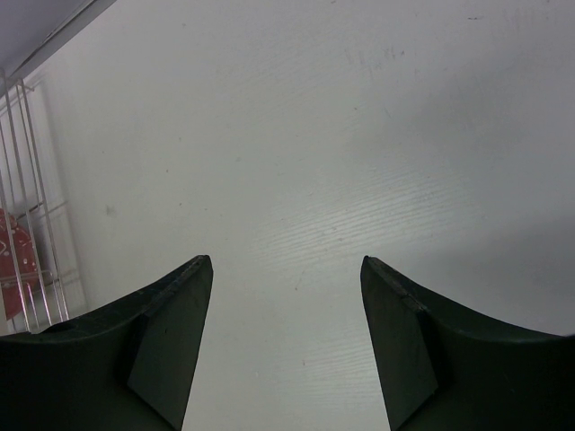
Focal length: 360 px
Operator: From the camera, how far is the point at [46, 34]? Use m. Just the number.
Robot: 0.517
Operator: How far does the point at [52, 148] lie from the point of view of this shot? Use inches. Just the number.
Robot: 19.9
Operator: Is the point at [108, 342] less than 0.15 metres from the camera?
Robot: yes
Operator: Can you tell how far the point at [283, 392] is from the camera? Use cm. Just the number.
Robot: 33.3
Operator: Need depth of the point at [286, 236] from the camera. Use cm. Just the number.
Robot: 33.5
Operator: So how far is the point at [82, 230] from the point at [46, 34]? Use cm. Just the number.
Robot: 30.2
